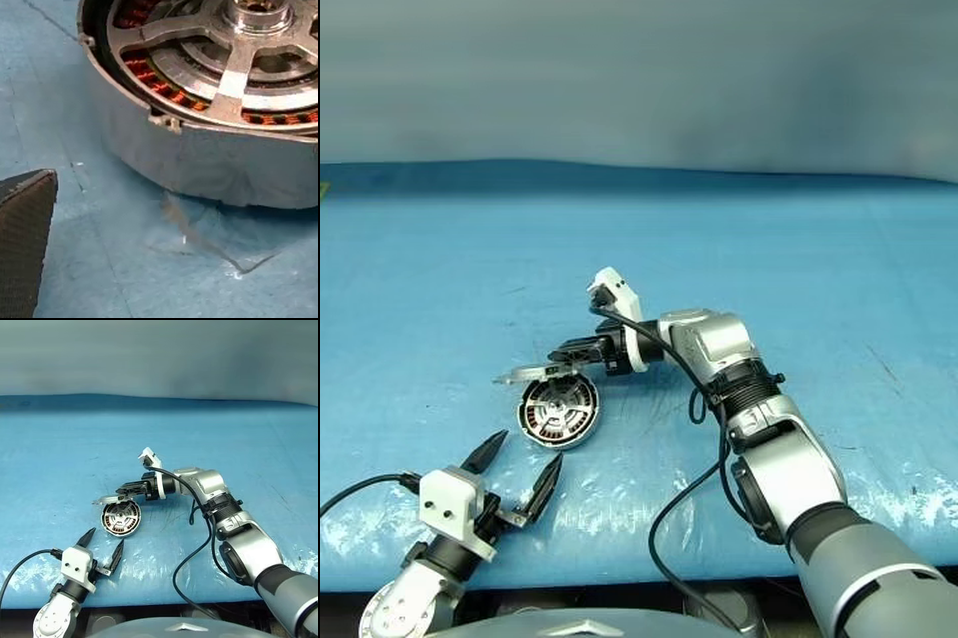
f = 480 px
The housing located at (252,154) has a depth from the camera of 101 millimetres.
The nearer to the camera, of the spot at pixel (23,214) and the spot at pixel (128,220), is the spot at pixel (23,214).
The spot at pixel (87,30) and the housing located at (252,154) sit about 55 millimetres from each other.
